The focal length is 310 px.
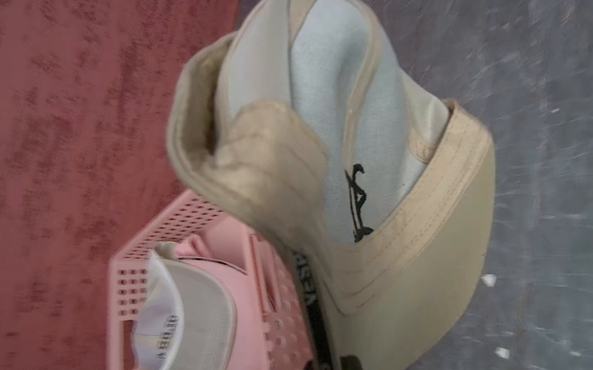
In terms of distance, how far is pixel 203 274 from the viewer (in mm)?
402

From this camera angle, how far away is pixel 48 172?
1.513ft

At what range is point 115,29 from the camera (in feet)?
1.569

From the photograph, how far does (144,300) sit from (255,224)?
544 millimetres

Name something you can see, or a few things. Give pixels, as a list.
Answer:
- tan cap (420, 266)

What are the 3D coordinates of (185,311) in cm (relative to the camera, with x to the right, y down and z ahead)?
(-13.9, 15.1, 41.3)

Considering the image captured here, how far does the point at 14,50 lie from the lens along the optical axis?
41.7cm

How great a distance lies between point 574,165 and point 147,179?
556 millimetres

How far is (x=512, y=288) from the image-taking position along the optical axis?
8.39 inches

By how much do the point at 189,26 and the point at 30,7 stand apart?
195mm

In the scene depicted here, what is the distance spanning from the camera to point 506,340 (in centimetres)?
21.0

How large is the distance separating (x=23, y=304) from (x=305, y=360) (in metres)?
0.416

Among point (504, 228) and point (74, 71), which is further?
point (74, 71)

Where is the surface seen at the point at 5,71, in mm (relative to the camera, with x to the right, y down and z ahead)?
(-339, -125, 416)

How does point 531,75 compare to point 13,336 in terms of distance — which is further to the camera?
point 13,336

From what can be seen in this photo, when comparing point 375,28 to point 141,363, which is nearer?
point 375,28

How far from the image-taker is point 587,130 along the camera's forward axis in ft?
0.648

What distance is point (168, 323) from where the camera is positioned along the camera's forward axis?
1.444 ft
